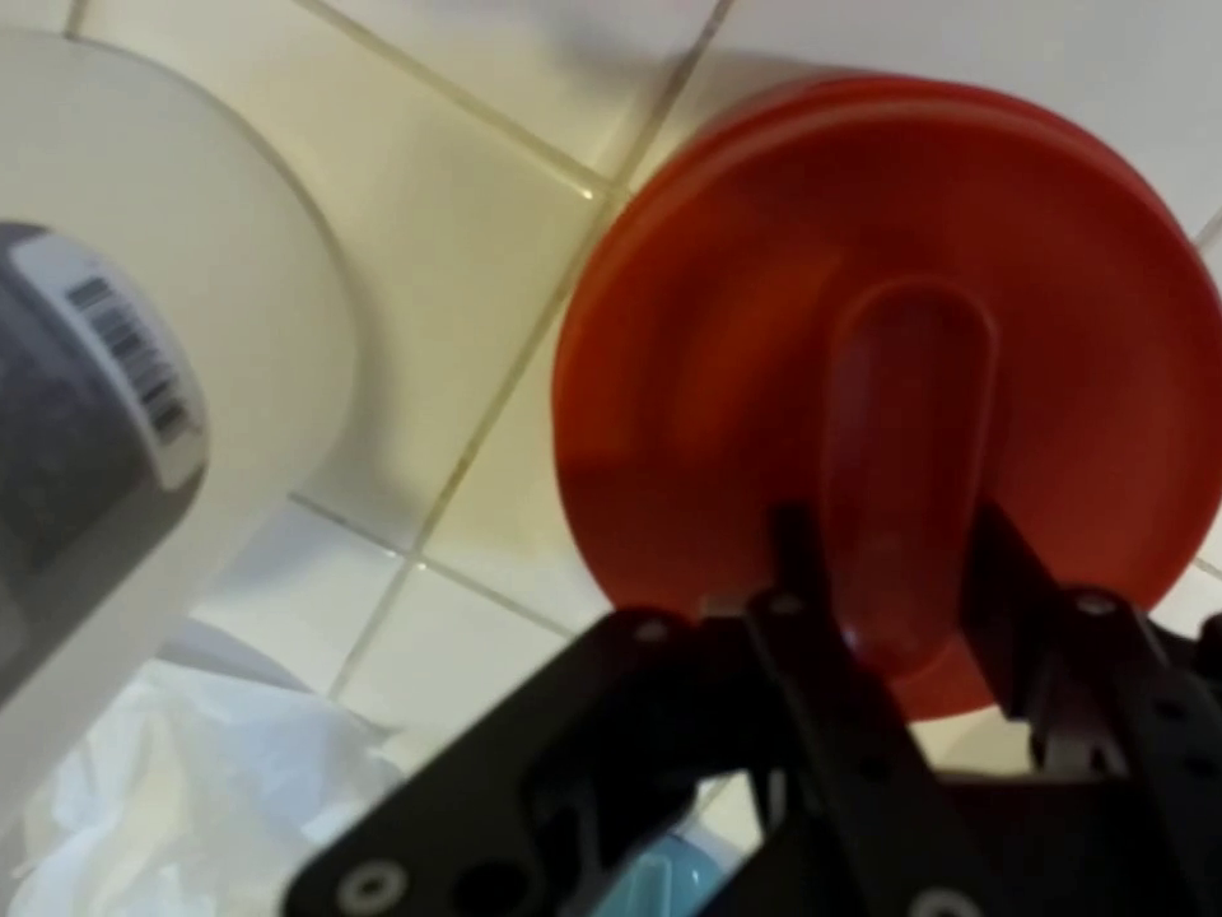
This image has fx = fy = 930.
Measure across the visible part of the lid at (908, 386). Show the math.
Real size ≈ 12.0 cm
Edges: (590, 263), (1218, 506)
Apparent size = √((1218 − 590)² + (506 − 263)²) = 673 px
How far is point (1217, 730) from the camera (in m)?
0.094
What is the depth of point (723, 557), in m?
0.173
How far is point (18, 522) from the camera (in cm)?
11.3
